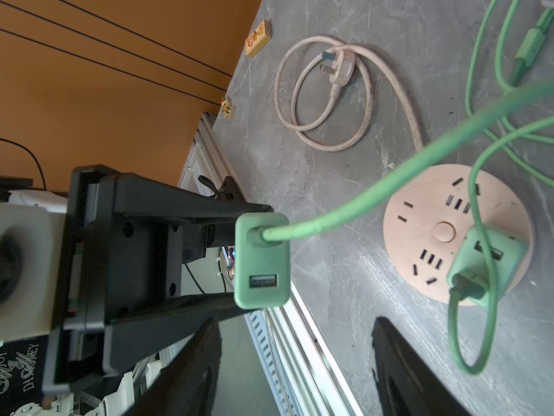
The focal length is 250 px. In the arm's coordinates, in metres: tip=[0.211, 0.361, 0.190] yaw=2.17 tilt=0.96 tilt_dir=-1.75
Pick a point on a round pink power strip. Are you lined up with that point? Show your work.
Round pink power strip: pixel (428, 220)
Where the gripper would land if lowered vertically: (430, 280)
Error right in the picture ≈ 0.001 m
Error up in the picture ≈ 0.044 m
Picture right, in the arm's axes = (cos(yaw), sin(yaw)) = (cos(2.17), sin(2.17)) = (-0.564, 0.826)
Picture up, in the arm's axes = (-sin(yaw), cos(yaw)) = (-0.826, -0.564)
Move = error right × picture right + error up × picture up = 0.001 × (-0.564, 0.826) + 0.044 × (-0.826, -0.564) = (-0.037, -0.024) m
Target = tip + move = (0.211, 0.361) + (-0.037, -0.024) = (0.174, 0.337) m
Length of the move = √((-0.037)² + (-0.024)²) = 0.044 m
Lined up (within 0.02 m)? 0.044 ≥ 0.02, so no
